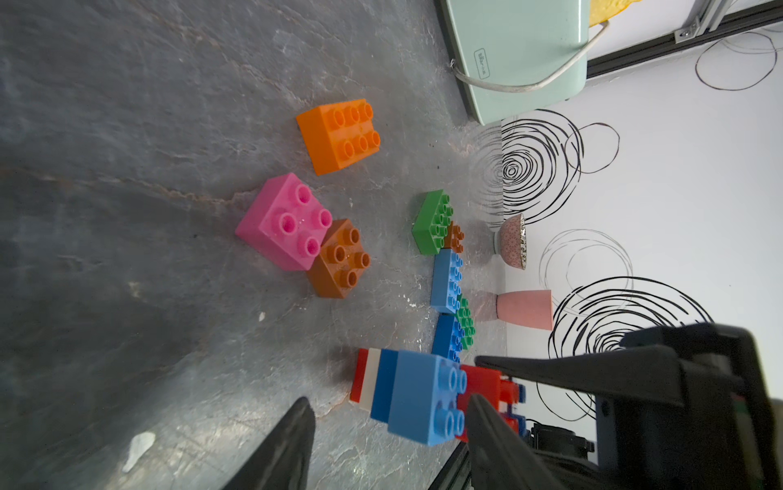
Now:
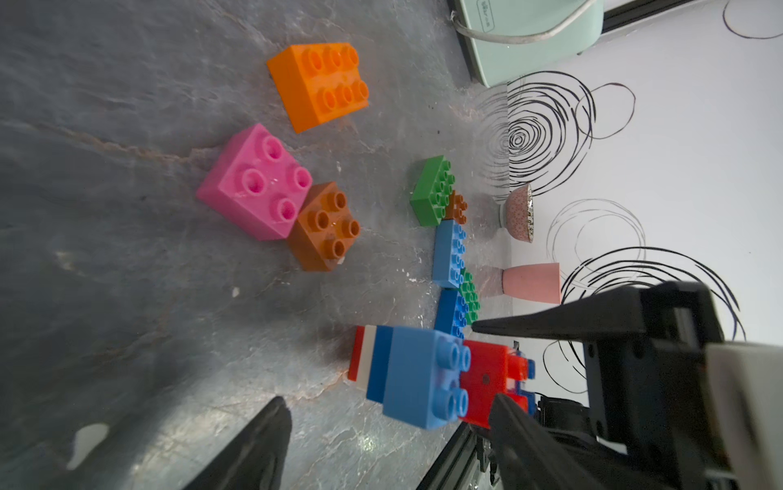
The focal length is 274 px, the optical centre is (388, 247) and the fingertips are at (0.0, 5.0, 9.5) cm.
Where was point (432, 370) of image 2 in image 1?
[434, 391]
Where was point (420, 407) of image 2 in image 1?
[423, 424]
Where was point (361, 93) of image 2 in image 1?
[374, 141]
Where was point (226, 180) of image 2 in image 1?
[265, 222]
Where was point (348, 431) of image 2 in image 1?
[351, 450]
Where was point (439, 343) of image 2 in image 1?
[440, 367]
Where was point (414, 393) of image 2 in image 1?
[417, 411]
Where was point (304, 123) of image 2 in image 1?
[325, 168]
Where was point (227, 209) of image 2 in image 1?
[262, 245]
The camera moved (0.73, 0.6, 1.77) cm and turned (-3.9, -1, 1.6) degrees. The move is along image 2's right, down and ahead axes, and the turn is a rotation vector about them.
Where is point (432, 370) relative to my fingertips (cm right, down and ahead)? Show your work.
Match in image 1: (434, 391)
Lens distortion: small
With the camera's turn undone = (434, 391) rotated by (3.9, 1, -1.6) degrees = (441, 367)
Disparity in x = 441 - 432 = 9 px, too small to triangulate
Estimated depth ≈ 10.3 cm
Right of the camera ≈ 1.7 cm
Down from the camera ≈ 4.3 cm
Offset = (right, down, depth) - fingertips = (1.7, 4.3, 10.3) - (0.0, 5.0, 9.5) = (1.7, -0.7, 0.8) cm
Would the fingertips close on that exact spot? maybe
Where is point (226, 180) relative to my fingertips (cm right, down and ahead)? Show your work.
Match in image 1: (265, 222)
Lens distortion: small
With the camera's turn undone = (265, 222) rotated by (3.9, 1, -1.6) degrees = (269, 207)
Disparity in x = 269 - 226 = 43 px
Pixels from centre = 269 - 388 = -119 px
Depth = (focal length · move right - pixels from centre · move ahead) / disparity = (274 · 0.73 - (-119) · 1.77) / 43 = (200.02 - (-210.63)) / 43 = 410.65 / 43 = 9.5 cm
Right of the camera = (x - centre x) · depth / focal length = (226 - 388) · 9.5 / 274 = -5.6 cm
Down from the camera = (y - centre y) · depth / focal length = (180 - 247) · 9.5 / 274 = -2.3 cm
Offset = (right, down, depth) - fingertips = (-5.6, -2.3, 9.5) - (0.0, 5.0, 9.5) = (-5.6, -7.3, 0.0) cm
Would the fingertips close on that exact spot? no
